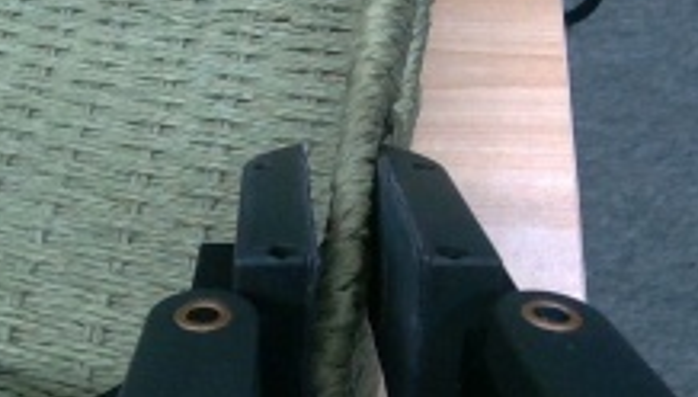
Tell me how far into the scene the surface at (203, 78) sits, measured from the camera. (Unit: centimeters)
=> About 23.9 cm from the camera.
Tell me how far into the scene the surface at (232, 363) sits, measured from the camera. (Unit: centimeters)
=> About 6.5 cm from the camera.
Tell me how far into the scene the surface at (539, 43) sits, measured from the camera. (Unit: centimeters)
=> About 25.6 cm from the camera.
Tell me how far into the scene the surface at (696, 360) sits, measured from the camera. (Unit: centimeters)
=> About 82.0 cm from the camera.
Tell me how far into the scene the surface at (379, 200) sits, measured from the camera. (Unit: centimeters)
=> About 9.7 cm from the camera.
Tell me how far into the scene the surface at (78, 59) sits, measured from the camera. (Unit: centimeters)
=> About 24.4 cm from the camera.
